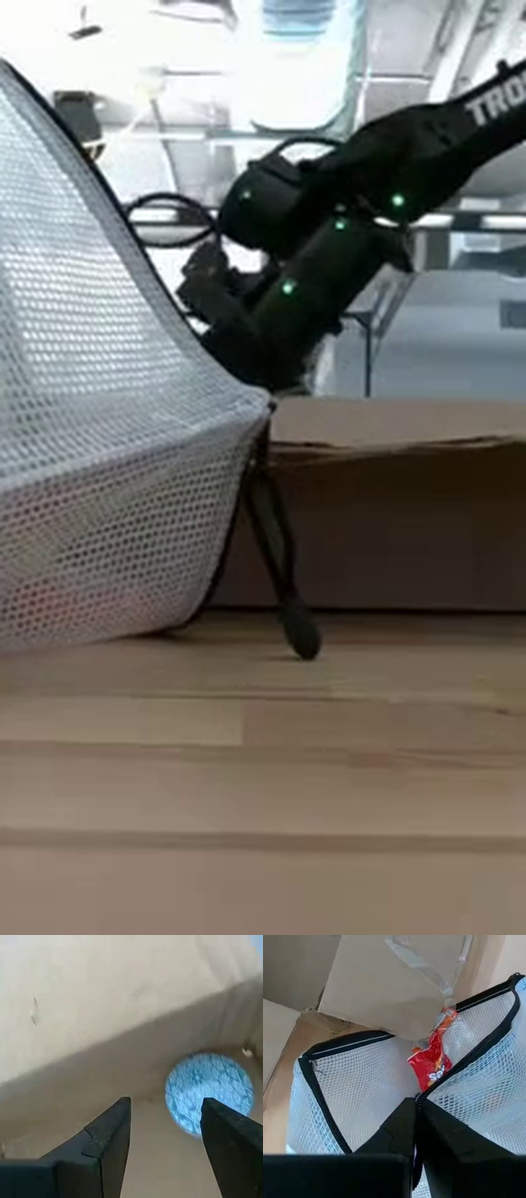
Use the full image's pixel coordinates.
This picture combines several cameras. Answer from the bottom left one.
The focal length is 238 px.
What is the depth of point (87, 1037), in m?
0.13
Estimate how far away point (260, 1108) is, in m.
0.19
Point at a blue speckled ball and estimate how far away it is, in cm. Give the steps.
Location: (209, 1091)
Endpoints: (167, 1108), (247, 1073)
Apparent size = sqrt((247 - 167)**2 + (1108 - 1073)**2) = 87 px
True size ~ 6.2 cm
Distance = focal length * true size / apparent size = 238 * 6.2 / 87 = 17.0 cm
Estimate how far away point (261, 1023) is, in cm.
18.1
